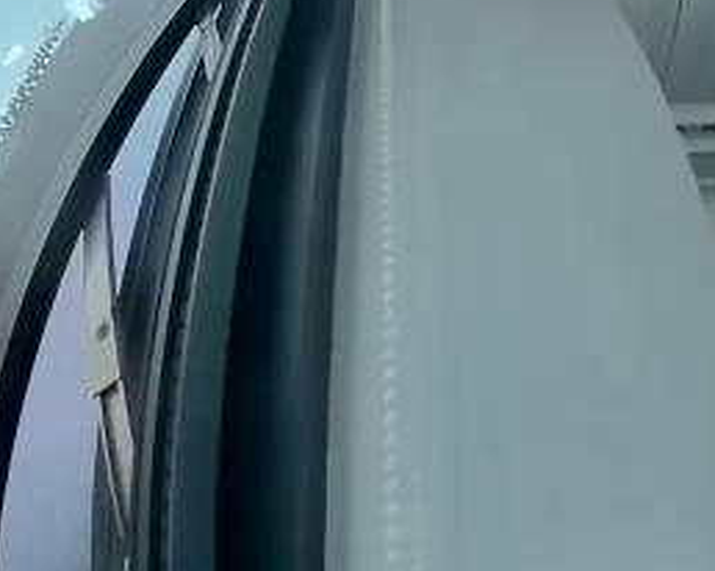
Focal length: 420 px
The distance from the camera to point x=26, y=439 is 27.4 centimeters.
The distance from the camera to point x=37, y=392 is 28.5 centimeters.
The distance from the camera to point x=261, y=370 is 22.4 centimeters.
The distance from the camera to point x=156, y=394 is 18.7 centimeters.
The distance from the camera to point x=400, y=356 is 23.9 centimeters.
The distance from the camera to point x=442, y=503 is 19.4 centimeters.
